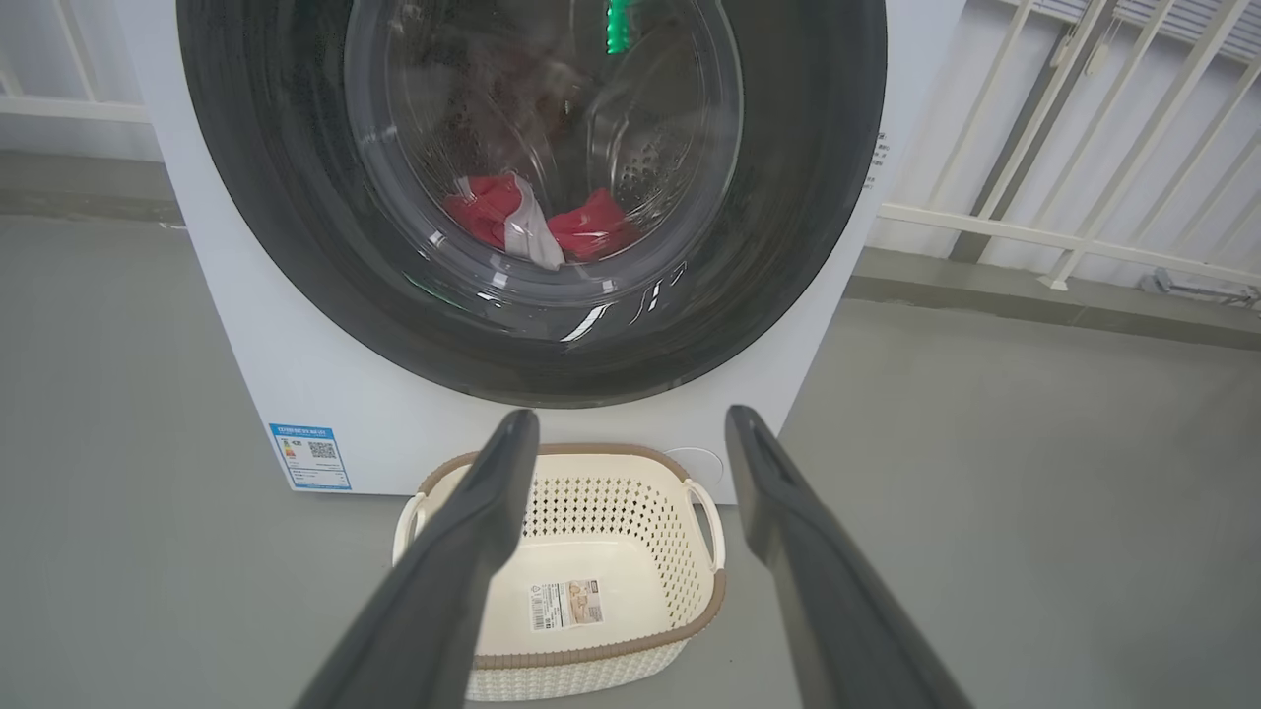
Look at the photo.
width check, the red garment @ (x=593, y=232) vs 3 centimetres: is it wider yes
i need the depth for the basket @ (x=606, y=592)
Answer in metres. Maybe 0.546 metres.
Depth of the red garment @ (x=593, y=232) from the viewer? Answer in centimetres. Maybe 49.2 centimetres.
